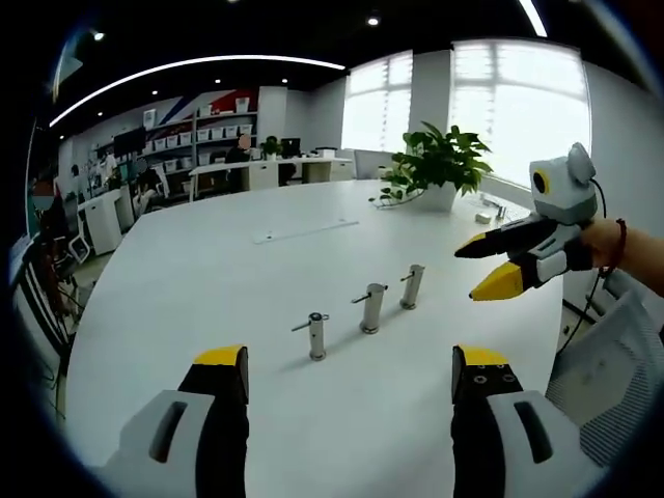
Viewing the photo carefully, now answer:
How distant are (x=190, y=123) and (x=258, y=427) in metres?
5.723

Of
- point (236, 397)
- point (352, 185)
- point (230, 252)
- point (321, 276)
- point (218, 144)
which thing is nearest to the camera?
point (236, 397)

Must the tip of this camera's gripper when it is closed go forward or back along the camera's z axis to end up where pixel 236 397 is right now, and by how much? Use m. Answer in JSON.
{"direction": "back", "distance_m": 0.052}

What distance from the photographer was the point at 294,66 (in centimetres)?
363.5

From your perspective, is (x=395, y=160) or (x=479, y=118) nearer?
(x=395, y=160)

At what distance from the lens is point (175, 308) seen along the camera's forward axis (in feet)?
0.847

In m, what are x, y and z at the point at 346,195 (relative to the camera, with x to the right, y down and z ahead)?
(0.001, -0.245, 0.919)

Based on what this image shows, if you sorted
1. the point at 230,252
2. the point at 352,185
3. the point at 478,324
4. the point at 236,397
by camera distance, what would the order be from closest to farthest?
the point at 236,397 → the point at 478,324 → the point at 230,252 → the point at 352,185

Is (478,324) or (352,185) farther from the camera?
(352,185)

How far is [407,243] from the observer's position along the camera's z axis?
1.698ft

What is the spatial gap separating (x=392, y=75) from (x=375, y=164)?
95.35 inches

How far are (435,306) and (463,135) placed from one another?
2.301 ft

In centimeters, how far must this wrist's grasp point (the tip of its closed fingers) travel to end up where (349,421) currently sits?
10.7

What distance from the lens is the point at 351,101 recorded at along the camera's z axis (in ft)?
12.114

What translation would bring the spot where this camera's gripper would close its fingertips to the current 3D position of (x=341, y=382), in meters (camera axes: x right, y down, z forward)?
(-0.008, 0.076, 0.085)

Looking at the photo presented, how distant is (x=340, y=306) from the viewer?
30.8 centimetres

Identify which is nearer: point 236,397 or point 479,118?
point 236,397

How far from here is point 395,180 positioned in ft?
2.650

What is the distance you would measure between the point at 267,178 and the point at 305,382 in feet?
9.501

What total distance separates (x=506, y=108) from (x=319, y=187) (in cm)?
229.3

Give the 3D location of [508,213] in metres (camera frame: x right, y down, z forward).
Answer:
(0.953, -0.232, 1.012)

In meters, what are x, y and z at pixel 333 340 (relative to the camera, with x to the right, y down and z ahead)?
(-0.015, 0.106, 0.251)

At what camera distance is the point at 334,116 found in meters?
4.169

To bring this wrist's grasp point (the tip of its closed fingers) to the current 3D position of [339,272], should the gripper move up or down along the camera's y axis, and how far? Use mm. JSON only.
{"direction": "up", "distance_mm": 24}

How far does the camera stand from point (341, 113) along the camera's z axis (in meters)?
3.955

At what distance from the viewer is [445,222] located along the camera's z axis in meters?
0.702

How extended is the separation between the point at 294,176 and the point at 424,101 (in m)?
2.768
